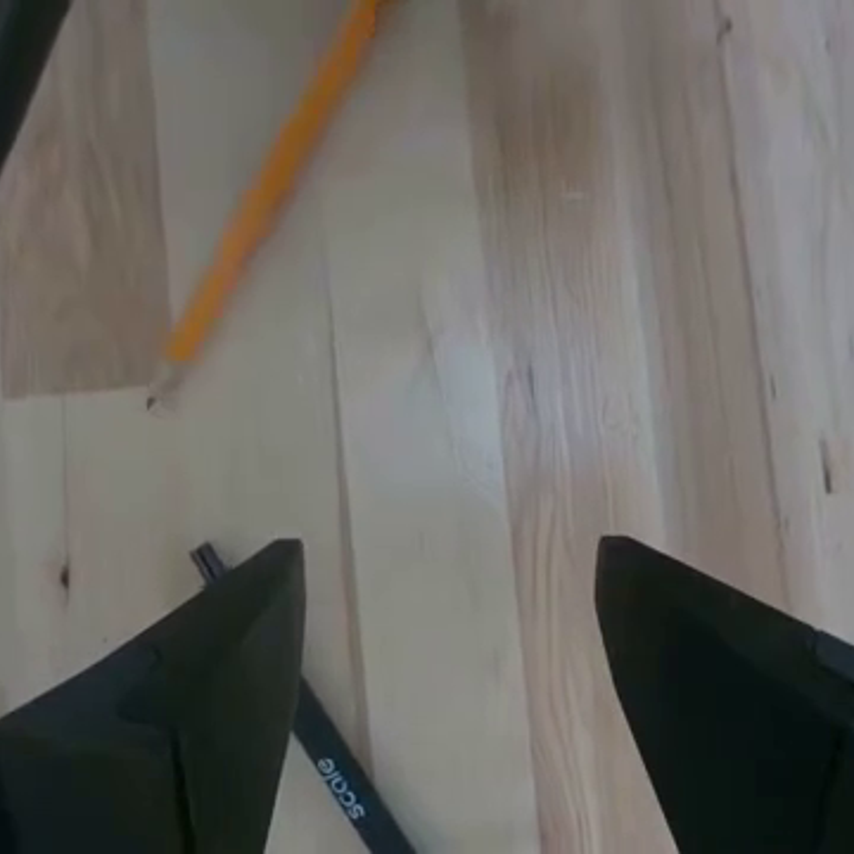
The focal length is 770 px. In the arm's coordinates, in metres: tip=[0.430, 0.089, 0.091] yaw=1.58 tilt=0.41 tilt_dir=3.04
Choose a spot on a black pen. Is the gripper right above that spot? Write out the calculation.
Black pen: pixel (340, 769)
Going straight down, the gripper lands at: (399, 517)
Gap right in the picture ~ -0.017 m
Gap up in the picture ~ -0.064 m
Picture right, in the arm's axes = (cos(yaw), sin(yaw)) = (cos(1.58), sin(1.58)) = (-0.009, 1.000)
Picture up, in the arm's axes = (-sin(yaw), cos(yaw)) = (-1.000, -0.009)
Move = gap right * picture right + gap up * picture up = -0.017 * (-0.009, 1.000) + (-0.064) * (-1.000, -0.009) = (0.064, -0.016) m
New position = tip + move = (0.430, 0.089) + (0.064, -0.016) = (0.494, 0.073) m
Distance to move = sqrt(0.064**2 + (-0.016)**2) = 0.066 m
Lined up (within 0.02 m)? 0.066 >= 0.02, so no
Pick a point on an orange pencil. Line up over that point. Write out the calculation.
Orange pencil: pixel (292, 150)
Going straight down, the gripper lands at: (399, 517)
Gap right in the picture ~ -0.030 m
Gap up in the picture ~ 0.101 m
Picture right, in the arm's axes = (cos(yaw), sin(yaw)) = (cos(1.58), sin(1.58)) = (-0.009, 1.000)
Picture up, in the arm's axes = (-sin(yaw), cos(yaw)) = (-1.000, -0.009)
Move = gap right * picture right + gap up * picture up = -0.030 * (-0.009, 1.000) + 0.101 * (-1.000, -0.009) = (-0.101, -0.031) m
New position = tip + move = (0.430, 0.089) + (-0.101, -0.031) = (0.329, 0.058) m
Distance to move = sqrt((-0.101)**2 + (-0.031)**2) = 0.106 m
Lined up to begin with (within 0.02 m)? 0.106 >= 0.02, so no
